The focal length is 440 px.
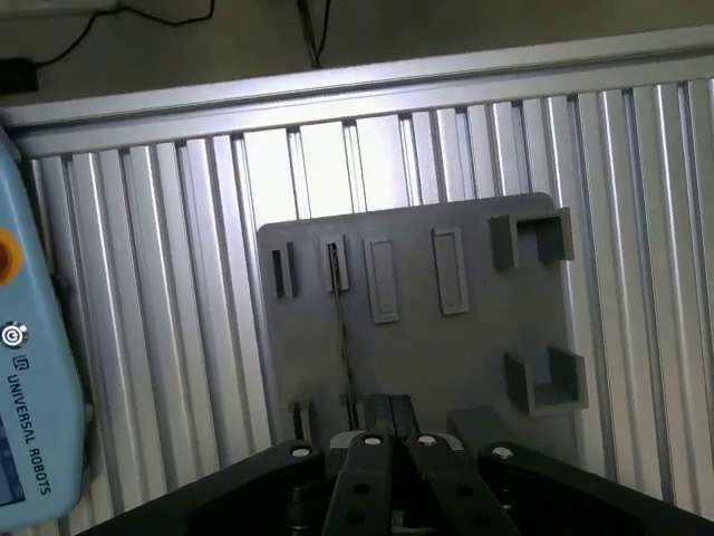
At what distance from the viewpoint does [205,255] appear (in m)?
0.31

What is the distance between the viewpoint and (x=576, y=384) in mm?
273

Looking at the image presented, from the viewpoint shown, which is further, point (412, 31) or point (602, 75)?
point (412, 31)

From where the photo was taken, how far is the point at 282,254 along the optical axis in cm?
27.9

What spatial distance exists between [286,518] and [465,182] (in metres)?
0.26

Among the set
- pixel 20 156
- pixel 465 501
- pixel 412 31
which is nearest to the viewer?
pixel 465 501

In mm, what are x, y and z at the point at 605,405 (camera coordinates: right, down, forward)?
(182, 97, 317)

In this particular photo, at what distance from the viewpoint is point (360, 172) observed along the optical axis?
31.2 cm

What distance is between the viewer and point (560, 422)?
0.31 metres

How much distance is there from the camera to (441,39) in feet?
3.73

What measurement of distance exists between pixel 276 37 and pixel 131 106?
1022mm

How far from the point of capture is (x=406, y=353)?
0.30 m

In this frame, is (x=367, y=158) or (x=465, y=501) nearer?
(x=465, y=501)

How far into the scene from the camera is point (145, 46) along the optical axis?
1182 mm

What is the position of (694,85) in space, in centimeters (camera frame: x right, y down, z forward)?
(24.4, -13.5, 31.3)

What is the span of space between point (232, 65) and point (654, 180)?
1139 mm

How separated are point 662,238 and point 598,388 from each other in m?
0.12

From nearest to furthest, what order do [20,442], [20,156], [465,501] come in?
[465,501], [20,442], [20,156]

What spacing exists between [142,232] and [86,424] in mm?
133

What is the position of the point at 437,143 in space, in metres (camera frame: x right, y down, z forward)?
(0.058, -0.092, 0.311)

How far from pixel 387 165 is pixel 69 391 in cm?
25.5

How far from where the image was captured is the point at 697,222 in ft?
1.04
